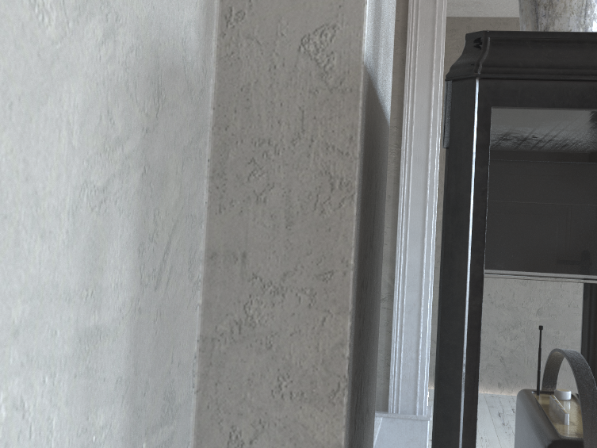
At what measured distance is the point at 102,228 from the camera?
0.65 meters

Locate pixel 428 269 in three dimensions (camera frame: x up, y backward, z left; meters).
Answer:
(-0.25, -3.82, -0.71)

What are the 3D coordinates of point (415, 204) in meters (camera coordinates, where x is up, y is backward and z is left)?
(0.10, -3.85, -0.64)

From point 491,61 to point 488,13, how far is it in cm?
568

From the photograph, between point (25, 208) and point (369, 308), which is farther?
point (369, 308)

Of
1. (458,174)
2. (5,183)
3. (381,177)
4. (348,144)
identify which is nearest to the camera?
(5,183)

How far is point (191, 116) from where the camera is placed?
2.81 feet

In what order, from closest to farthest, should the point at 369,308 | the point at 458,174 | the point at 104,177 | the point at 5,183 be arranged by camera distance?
1. the point at 5,183
2. the point at 104,177
3. the point at 458,174
4. the point at 369,308

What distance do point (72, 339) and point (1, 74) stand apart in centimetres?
23

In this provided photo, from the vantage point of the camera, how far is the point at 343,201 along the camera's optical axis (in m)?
0.88

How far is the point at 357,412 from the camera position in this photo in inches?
39.1

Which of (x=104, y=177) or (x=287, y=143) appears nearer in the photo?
(x=104, y=177)

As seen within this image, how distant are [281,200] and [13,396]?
442 millimetres

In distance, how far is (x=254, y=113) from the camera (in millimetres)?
907

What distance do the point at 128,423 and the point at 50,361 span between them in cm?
18

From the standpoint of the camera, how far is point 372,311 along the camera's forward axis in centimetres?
115

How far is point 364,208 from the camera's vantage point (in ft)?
3.13

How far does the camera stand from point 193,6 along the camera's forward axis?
0.85m

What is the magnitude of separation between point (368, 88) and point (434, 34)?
312cm

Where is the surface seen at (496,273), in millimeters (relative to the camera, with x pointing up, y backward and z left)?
(-55, -779, -223)

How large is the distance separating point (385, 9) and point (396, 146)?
9.21ft

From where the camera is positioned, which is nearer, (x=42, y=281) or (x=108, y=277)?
(x=42, y=281)

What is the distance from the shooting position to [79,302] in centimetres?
61
